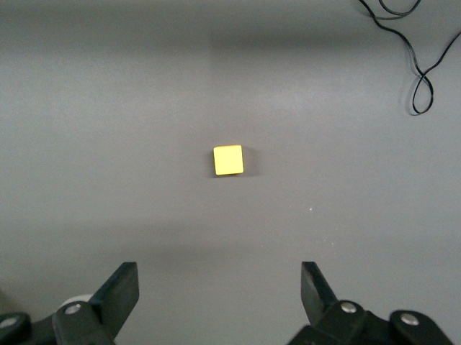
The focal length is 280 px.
To pick up the yellow block, how wide is it across?
About 4.9 centimeters.

Distance of the yellow block from the lens?
About 50.0 centimeters.

